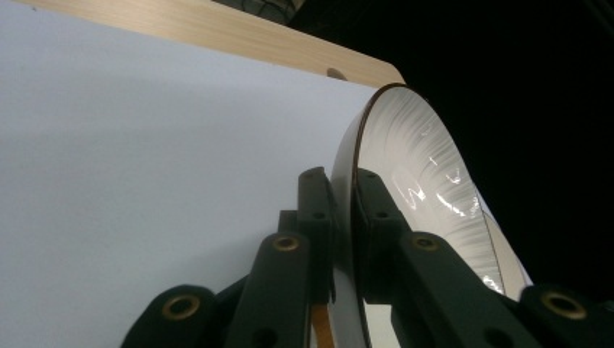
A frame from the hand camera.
Question: How far into the scene is pixel 445,260, counting from the camera in cm?
Answer: 6.5

Question: Is pixel 41,232 further away from the camera than pixel 229,212?
Answer: no

Question: How far back from pixel 60,286 is the plate located at 426,180 along the optical axis in cm?
Answer: 6.1

Question: For pixel 319,174 and pixel 297,26, which is farther from the camera?
Answer: pixel 297,26

Question: How far into the scene is pixel 146,112, counting from the camera in cm?
Answer: 21.6

Question: Straight-line distance, the plate located at 426,180 to pixel 146,112 in cm?
Answer: 19.5

